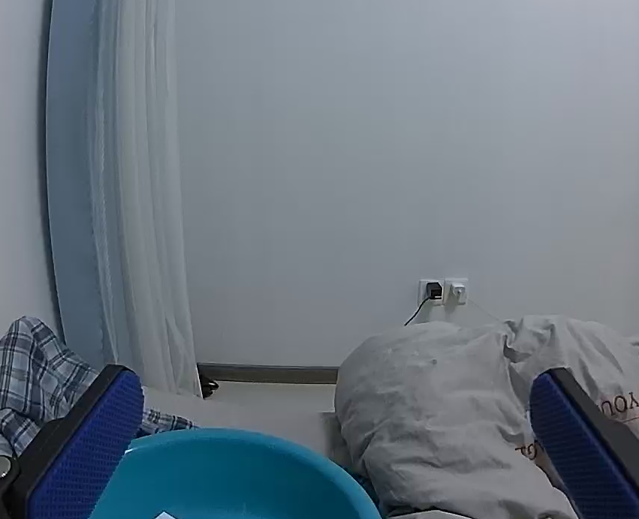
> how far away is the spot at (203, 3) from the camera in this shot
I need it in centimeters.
Roughly 130.7 centimeters.
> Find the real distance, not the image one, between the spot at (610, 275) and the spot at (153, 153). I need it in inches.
Roughly 63.4 inches.
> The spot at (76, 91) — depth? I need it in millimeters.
Roughly 813 millimeters.
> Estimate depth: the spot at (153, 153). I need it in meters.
Roughly 0.976 meters.
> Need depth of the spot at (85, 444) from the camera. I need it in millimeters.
Roughly 88 millimeters.
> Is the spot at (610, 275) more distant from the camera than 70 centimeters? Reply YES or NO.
YES.
